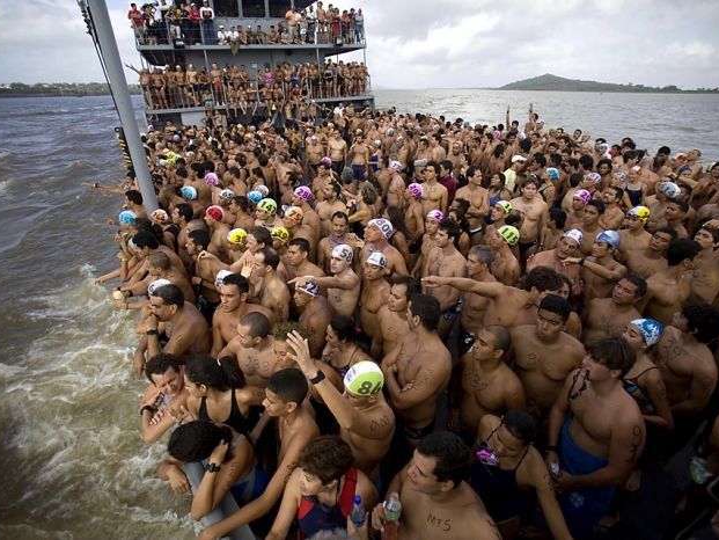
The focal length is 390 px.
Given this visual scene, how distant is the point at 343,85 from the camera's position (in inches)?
917

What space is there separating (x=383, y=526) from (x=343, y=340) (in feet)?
5.42

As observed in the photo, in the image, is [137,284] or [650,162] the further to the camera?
[650,162]

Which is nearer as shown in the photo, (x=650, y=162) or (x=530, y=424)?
(x=530, y=424)

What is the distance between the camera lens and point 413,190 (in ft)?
23.1

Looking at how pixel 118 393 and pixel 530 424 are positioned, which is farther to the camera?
pixel 118 393

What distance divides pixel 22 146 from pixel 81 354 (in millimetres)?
39639

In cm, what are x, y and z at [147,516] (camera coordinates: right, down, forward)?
(-226, 264, 433)

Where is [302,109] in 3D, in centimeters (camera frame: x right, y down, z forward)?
(-304, -868, 2147)

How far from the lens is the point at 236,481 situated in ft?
8.72

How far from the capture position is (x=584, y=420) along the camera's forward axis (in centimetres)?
272

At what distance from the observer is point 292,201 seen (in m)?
7.70

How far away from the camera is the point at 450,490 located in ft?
6.75

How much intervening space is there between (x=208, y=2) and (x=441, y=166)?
2133 cm

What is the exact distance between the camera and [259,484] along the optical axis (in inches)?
112

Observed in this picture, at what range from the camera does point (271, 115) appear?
21.6 metres

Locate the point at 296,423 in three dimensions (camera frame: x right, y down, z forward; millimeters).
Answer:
(-424, 1051, 2718)

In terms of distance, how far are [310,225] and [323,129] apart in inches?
372

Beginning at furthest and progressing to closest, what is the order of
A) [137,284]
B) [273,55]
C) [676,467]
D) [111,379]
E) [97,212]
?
1. [273,55]
2. [97,212]
3. [111,379]
4. [137,284]
5. [676,467]

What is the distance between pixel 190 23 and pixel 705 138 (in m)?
43.1

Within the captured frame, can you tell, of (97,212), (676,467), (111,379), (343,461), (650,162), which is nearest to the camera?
(343,461)

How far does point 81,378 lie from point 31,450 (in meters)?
1.36

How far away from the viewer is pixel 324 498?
2214 millimetres
